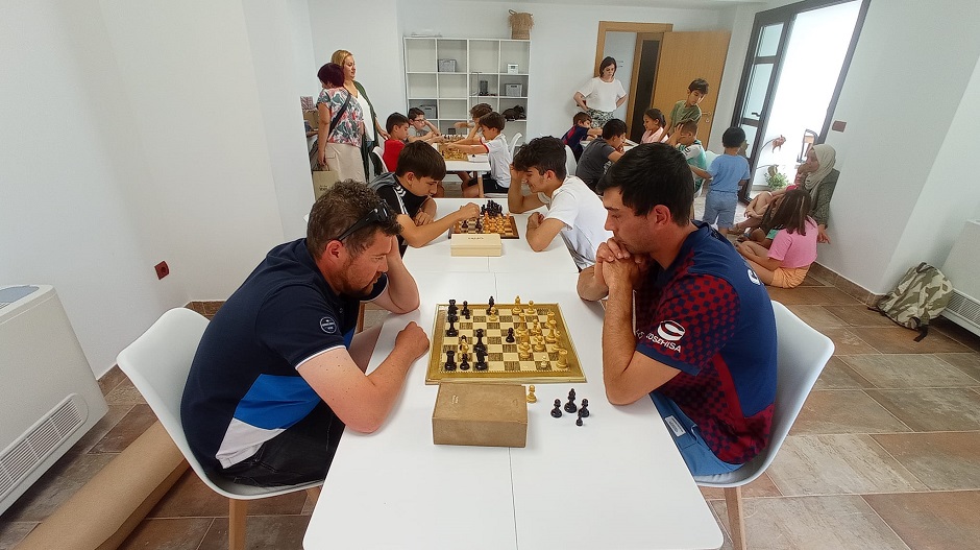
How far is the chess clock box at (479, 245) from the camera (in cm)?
206.2
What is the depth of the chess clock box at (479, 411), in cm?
100.2
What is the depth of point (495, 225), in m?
2.418
